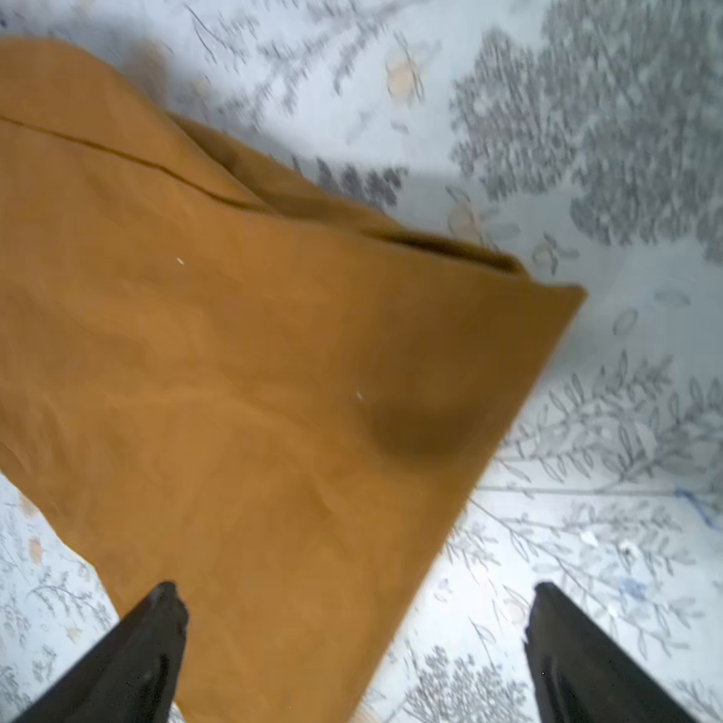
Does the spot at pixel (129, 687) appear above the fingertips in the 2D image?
no

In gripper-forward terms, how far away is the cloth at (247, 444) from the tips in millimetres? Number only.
80

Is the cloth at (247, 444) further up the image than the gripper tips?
yes

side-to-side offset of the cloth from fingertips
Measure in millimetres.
left by 46

